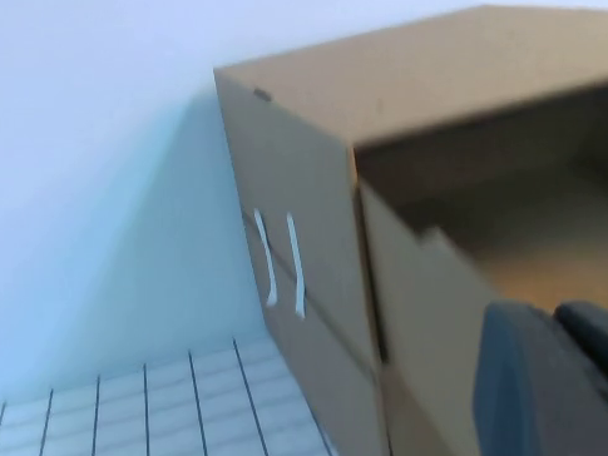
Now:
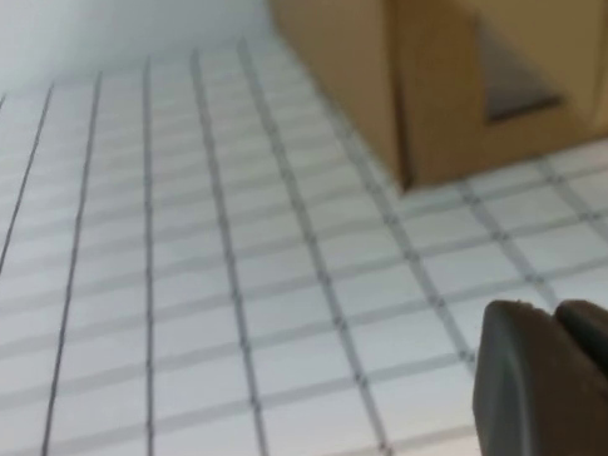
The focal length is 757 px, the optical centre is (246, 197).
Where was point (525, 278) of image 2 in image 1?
out of view
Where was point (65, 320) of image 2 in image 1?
out of view
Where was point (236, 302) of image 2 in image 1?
out of view
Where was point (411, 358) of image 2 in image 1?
out of view
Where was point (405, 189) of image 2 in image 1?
out of view
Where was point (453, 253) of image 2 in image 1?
out of view
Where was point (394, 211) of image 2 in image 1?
out of view
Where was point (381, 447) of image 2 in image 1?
out of view
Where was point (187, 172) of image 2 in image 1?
out of view
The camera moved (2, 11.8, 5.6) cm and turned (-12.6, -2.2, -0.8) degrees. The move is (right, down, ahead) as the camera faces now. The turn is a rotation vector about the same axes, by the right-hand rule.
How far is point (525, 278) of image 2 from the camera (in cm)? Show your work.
Same point in image 1: out of view, so can't triangulate
Depth by eye: about 35.8 cm
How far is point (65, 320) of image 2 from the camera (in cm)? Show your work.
Same point in image 1: out of view, so can't triangulate
Depth by eye: about 39.4 cm
